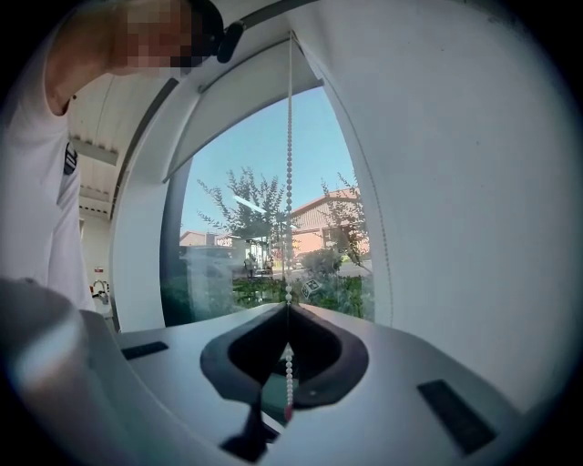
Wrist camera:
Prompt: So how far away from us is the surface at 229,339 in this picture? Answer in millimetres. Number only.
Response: 54

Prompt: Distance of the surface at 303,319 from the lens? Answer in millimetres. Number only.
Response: 85

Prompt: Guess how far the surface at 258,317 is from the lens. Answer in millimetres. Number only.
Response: 80

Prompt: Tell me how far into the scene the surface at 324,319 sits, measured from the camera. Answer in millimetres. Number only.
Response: 78

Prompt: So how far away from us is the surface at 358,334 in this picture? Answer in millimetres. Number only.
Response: 59

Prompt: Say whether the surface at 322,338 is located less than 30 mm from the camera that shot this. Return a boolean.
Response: false

